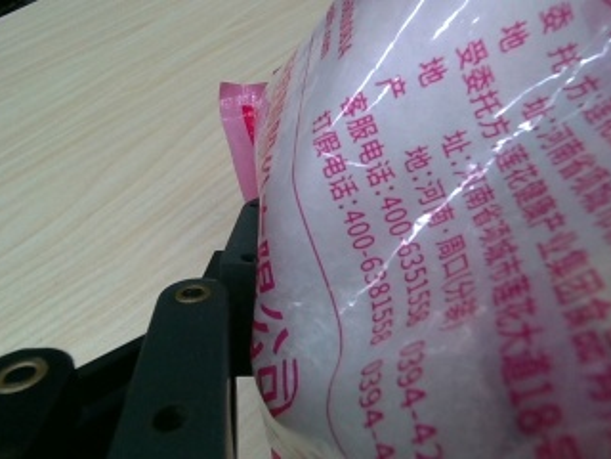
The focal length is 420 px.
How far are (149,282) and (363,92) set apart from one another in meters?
0.146

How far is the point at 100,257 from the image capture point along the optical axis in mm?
203

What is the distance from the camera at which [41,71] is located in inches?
11.71

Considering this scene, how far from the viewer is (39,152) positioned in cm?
25.2

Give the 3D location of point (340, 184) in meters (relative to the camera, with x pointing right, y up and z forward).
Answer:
(0.007, 0.009, 0.082)

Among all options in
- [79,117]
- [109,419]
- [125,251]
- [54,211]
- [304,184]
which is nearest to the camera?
[109,419]

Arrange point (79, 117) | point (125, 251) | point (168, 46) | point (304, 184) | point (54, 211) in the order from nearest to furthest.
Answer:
point (304, 184)
point (125, 251)
point (54, 211)
point (79, 117)
point (168, 46)

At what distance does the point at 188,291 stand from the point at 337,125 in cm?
4.3

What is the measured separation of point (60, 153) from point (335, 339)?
0.237 m

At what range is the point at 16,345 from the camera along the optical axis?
0.606ft

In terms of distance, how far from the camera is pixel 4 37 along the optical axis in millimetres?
331

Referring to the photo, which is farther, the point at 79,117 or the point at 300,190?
the point at 79,117

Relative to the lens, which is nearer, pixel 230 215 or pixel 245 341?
pixel 245 341

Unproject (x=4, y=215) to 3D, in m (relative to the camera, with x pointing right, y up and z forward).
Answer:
(-0.162, 0.008, 0.228)

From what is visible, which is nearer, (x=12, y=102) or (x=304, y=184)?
(x=304, y=184)

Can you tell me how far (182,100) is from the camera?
0.844ft

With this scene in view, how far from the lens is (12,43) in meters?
0.324

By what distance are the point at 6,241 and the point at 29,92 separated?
0.412 ft

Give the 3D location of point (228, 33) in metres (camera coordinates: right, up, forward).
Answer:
(-0.053, 0.136, 0.289)

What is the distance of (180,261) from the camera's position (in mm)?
194

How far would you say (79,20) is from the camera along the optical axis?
0.329 meters

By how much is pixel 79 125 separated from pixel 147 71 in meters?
0.057

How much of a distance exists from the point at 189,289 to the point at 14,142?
9.83 inches
